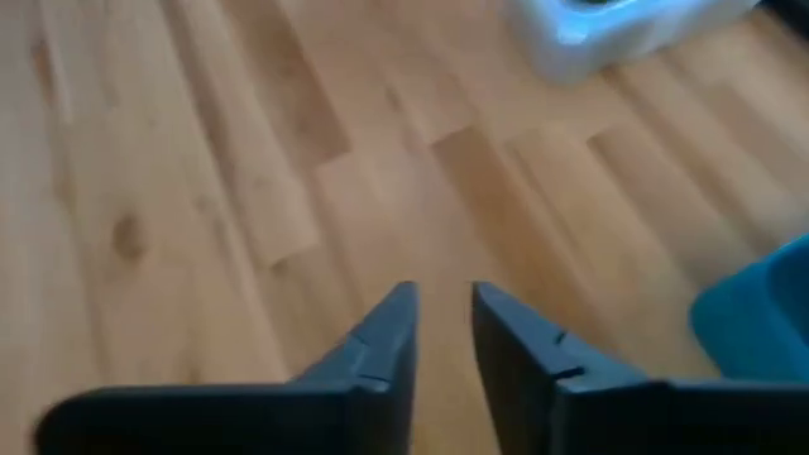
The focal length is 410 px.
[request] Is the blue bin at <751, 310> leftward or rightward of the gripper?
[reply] Right
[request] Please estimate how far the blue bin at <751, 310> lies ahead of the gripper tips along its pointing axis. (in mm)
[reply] 62 mm
